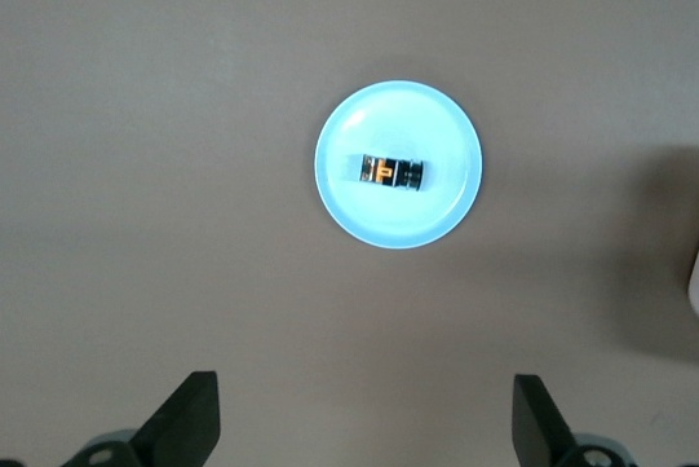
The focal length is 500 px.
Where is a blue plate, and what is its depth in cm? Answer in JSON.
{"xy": [408, 122], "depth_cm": 56.4}
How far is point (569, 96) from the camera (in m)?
0.56
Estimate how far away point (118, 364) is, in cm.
61.4
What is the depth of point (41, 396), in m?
0.62
